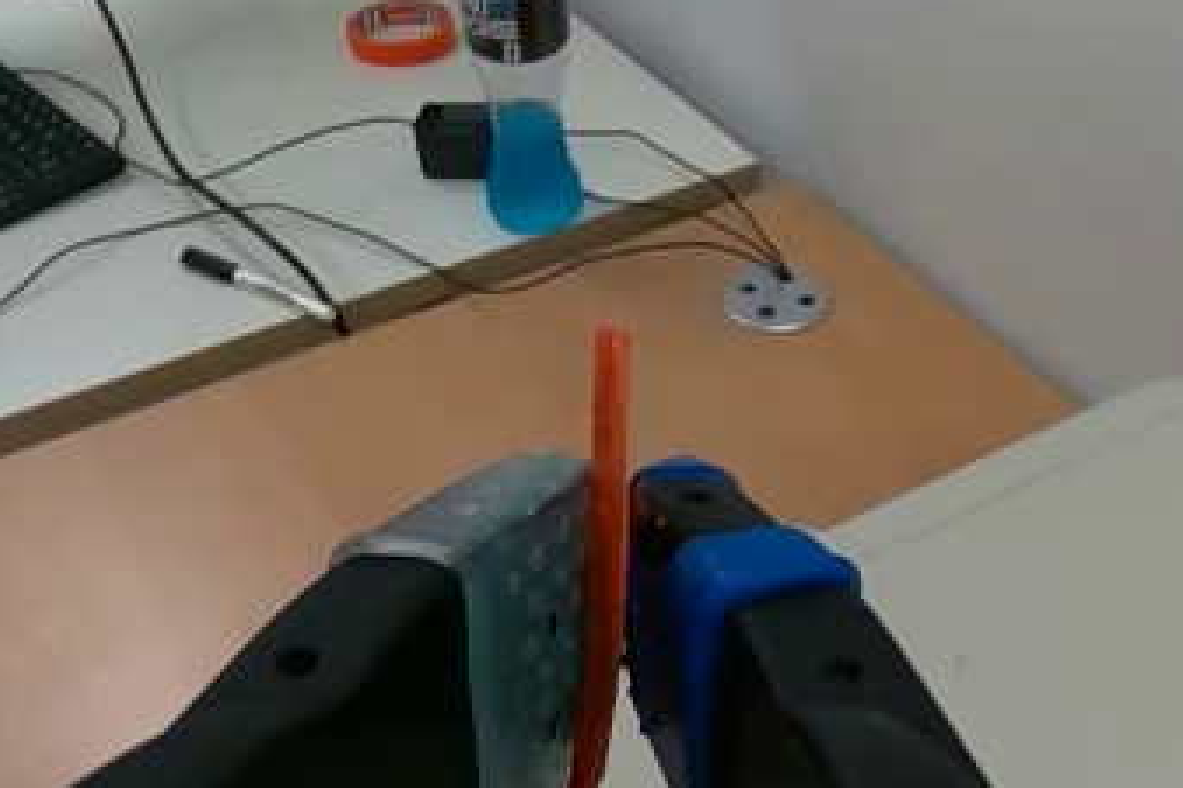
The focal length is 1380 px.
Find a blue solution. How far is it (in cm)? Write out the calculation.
Location: (533, 187)
Opposite edges: (535, 103), (535, 232)
Span in the image = 232 − 103 = 129 px
True span ≈ 9.1 cm
Depth = focal length × true span / span in the image = 1380 × 9.1 / 129 = 97.3 cm
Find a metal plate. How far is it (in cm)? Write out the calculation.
Location: (768, 302)
Opposite edges: (726, 293), (830, 307)
Span in the image = √((830 − 726)² + (307 − 293)²) = 105 px
True span ≈ 7.2 cm
Depth = focal length × true span / span in the image = 1380 × 7.2 / 105 = 94.6 cm
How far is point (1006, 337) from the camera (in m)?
0.90
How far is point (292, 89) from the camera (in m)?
1.12
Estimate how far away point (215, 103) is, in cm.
110.2
